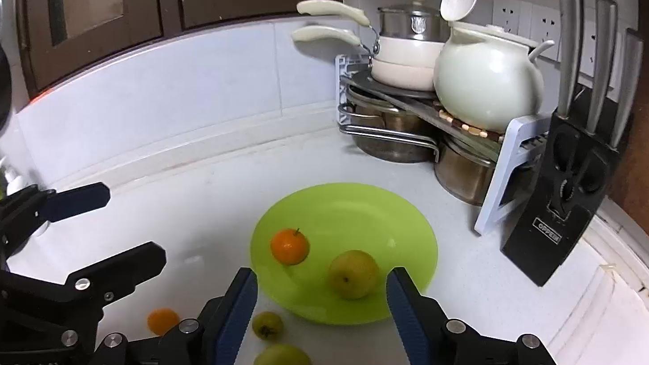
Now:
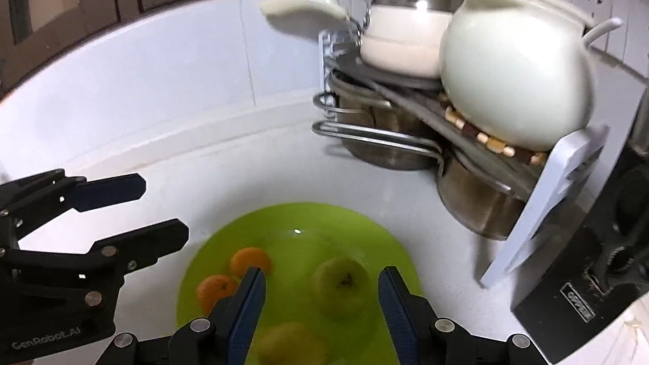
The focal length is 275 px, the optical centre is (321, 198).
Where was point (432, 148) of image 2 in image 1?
[430, 142]
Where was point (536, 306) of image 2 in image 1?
[518, 241]
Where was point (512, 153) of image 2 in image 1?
[485, 135]
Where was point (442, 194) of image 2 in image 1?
[439, 176]
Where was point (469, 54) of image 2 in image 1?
[454, 73]
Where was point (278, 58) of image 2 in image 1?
[302, 76]
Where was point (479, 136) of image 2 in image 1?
[463, 126]
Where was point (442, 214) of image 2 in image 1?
[440, 191]
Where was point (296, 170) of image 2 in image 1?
[323, 164]
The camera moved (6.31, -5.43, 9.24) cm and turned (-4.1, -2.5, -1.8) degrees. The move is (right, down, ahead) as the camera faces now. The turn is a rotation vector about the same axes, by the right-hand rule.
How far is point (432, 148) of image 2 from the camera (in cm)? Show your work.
Match in image 1: (430, 142)
Lens distortion: too large to triangulate
Depth by eye ≈ 30.8 cm
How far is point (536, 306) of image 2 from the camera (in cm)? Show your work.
Match in image 1: (518, 241)
Lens distortion: too large to triangulate
Depth by eye ≈ 17.7 cm
